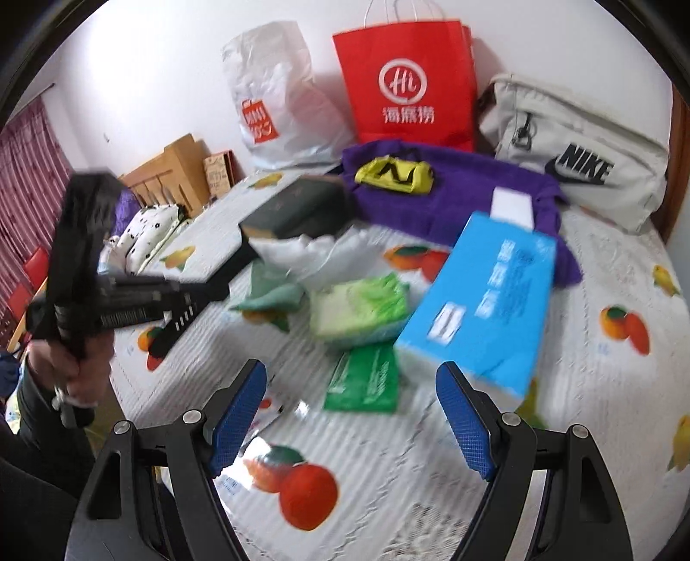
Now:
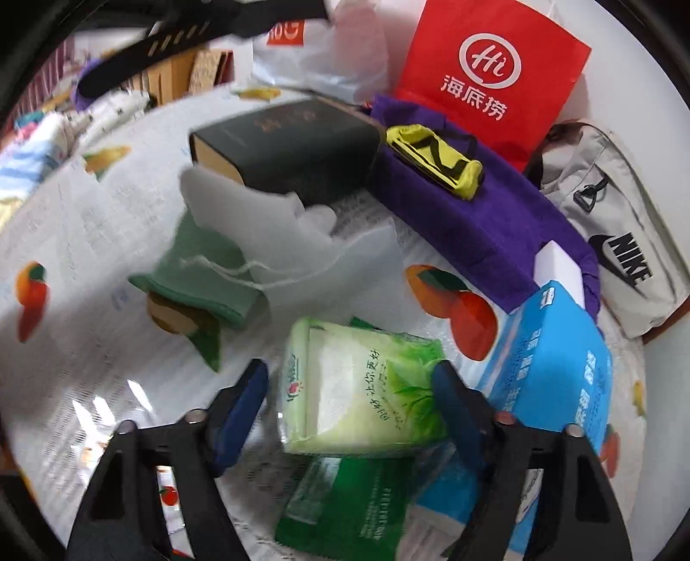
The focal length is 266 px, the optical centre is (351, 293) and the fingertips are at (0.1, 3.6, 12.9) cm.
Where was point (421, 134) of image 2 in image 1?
[380, 164]
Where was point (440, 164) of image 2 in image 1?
[398, 178]
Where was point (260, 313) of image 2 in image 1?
[306, 300]
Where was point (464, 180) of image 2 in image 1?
[414, 182]
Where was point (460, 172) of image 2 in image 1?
[412, 177]
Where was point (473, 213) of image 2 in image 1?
[431, 200]
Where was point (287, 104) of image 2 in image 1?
[285, 187]
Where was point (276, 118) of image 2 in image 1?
[280, 200]
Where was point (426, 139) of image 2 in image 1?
[386, 166]
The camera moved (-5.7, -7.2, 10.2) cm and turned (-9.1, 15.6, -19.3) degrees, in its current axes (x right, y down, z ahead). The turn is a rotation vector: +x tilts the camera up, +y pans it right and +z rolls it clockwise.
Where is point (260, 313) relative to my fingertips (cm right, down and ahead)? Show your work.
Match in image 1: (306, 300)
Lens distortion: small
Corrected for the turn = (306, 300) rotated by (9.1, -15.6, 19.3) degrees = (234, 227)
Shift in y = 227 − 313 = -86 px
Pixels from centre = 227 − 293 = -66 px
Depth = (focal length × move down − pixels from centre × move ahead) ÷ shift = (266 × (-7.2) − (-66) × 10.2) ÷ (-86) = (-1915.2 − (-673.2)) ÷ (-86) = -1242 ÷ (-86) = 14.4 cm
Right of the camera ≈ -5.2 cm
Down from the camera ≈ 1.1 cm
From the fingertips = (right, down, depth) − fingertips = (-5.2, 1.1, 14.4) − (0.1, 3.6, 12.9) = (-5.3, -2.5, 1.5) cm
Between the fingers? no
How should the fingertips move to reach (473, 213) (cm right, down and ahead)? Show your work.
Match in image 1: (431, 200)
Lens distortion: large, but it has little effect on this depth
Corrected for the turn = (431, 200) rotated by (9.1, -15.6, 19.3) degrees = (393, 178)
Shift in x = 393 − 473 = -80 px
Pixels from centre = 393 − 351 = 42 px
Depth = (focal length × move right − pixels from centre × move ahead) ÷ shift = (266 × (-5.7) − 42 × 10.2) ÷ (-80) = (-1516.2 − 428.4) ÷ (-80) = -1944.6 ÷ (-80) = 24.3 cm
Right of the camera ≈ 12.4 cm
Down from the camera ≈ -8.3 cm
From the fingertips = (right, down, depth) − fingertips = (12.4, -8.3, 24.3) − (0.1, 3.6, 12.9) = (12.3, -11.9, 11.4) cm
Between the fingers? no
